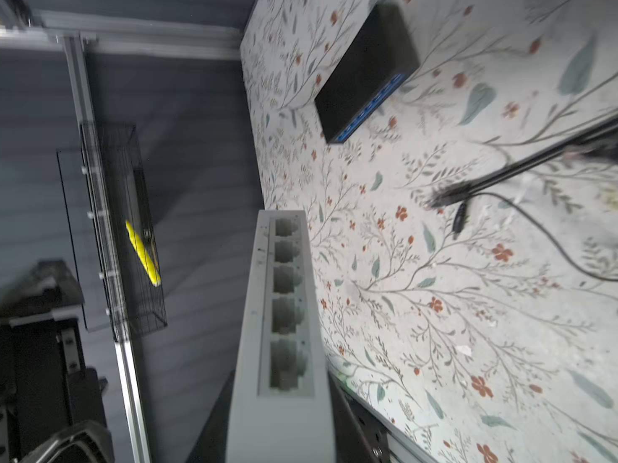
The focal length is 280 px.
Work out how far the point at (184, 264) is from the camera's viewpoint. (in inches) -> The point at (184, 264) is at a depth of 26.5 inches.
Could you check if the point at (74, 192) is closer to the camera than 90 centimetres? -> Yes.
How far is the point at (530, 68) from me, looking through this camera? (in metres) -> The range from the camera to the point at (530, 68) is 0.205 metres.
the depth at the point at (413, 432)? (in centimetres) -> The z-distance from the camera to the point at (413, 432) is 37.1 centimetres.
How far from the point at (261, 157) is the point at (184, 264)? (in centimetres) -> The straight-line distance between the point at (184, 264) and the point at (261, 157) is 31.1 centimetres.
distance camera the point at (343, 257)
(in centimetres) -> The point at (343, 257) is at a depth of 44.4 centimetres.
